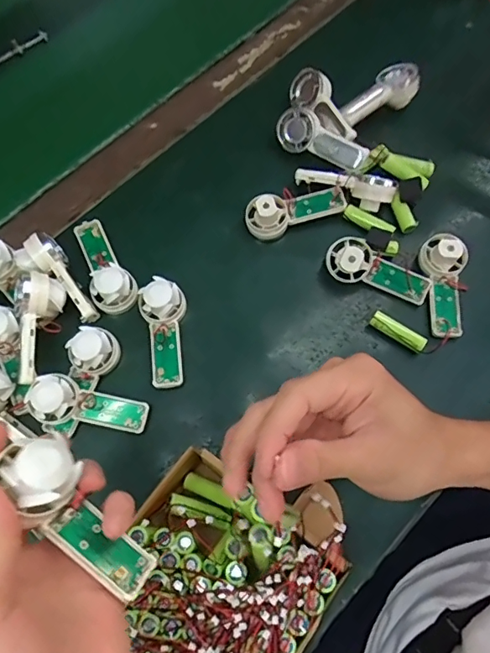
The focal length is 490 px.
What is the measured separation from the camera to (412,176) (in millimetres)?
466

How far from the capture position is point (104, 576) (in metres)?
0.23

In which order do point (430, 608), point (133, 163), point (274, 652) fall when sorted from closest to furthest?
1. point (274, 652)
2. point (430, 608)
3. point (133, 163)

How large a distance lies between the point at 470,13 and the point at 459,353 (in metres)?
0.38

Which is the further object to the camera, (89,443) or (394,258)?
(394,258)

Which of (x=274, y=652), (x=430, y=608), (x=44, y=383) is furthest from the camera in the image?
(x=430, y=608)

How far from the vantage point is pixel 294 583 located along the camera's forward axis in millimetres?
313

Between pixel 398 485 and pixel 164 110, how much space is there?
428mm

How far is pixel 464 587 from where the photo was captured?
426mm

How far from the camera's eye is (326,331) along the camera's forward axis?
432mm

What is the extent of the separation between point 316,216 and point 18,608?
375mm

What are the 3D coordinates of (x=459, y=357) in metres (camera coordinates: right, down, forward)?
(0.185, 0.026, 0.425)

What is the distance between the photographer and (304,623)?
1.024ft

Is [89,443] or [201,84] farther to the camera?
[201,84]

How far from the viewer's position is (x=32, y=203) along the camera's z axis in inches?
19.25

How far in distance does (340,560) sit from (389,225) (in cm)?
28.6

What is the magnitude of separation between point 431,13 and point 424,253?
33.6 cm

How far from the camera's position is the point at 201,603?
1.024 feet

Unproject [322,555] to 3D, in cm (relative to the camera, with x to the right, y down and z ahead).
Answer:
(5.1, 15.1, 32.5)

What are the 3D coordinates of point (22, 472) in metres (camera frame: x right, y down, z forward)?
(-0.098, 0.064, 0.217)

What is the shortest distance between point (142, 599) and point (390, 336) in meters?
0.28

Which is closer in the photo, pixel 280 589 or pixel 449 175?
pixel 280 589

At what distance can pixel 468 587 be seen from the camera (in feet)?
1.40
